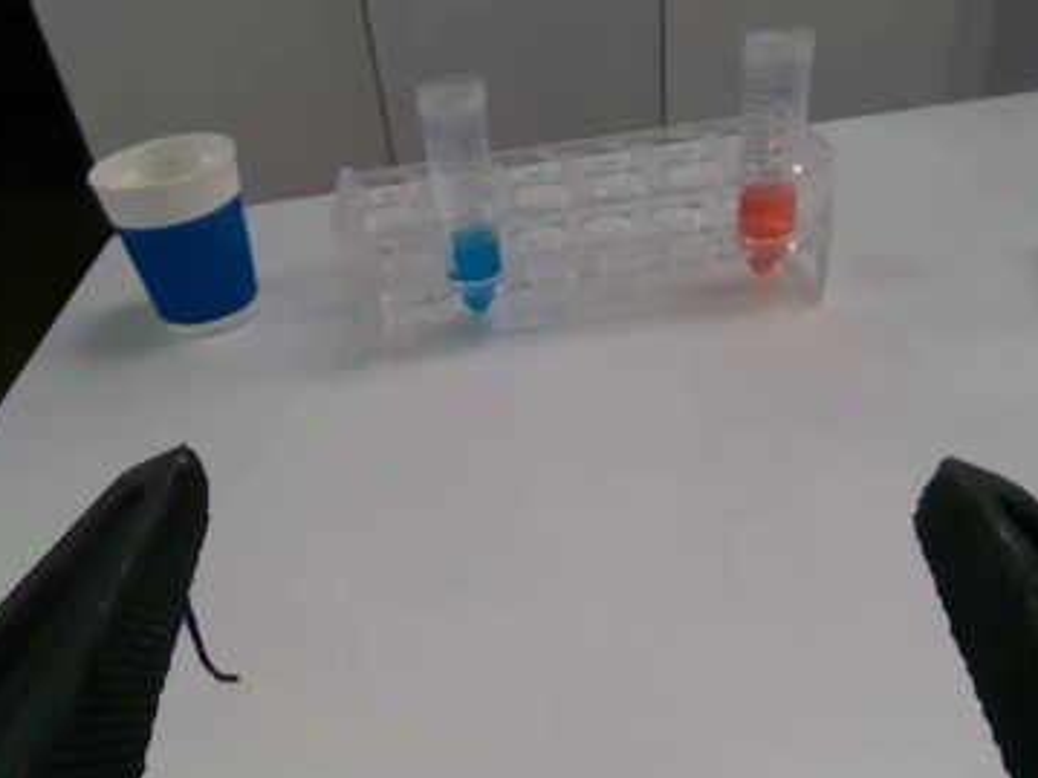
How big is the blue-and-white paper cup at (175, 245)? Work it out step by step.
Real span ≈ 10.6 cm
Endpoints: (157, 139), (191, 333)
Span in the image = √((191 - 157)² + (333 - 139)²) = 197 px
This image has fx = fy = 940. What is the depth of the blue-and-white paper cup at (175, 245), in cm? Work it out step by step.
Distance = focal length · real span / span in the image = 940 · 10.6 / 197 = 50.6 cm
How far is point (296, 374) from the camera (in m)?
0.482
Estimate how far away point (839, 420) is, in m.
0.394
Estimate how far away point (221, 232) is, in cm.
49.6
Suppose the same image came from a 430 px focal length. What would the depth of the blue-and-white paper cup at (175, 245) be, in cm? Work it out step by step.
Distance = focal length · real span / span in the image = 430 · 10.6 / 197 = 23.1 cm
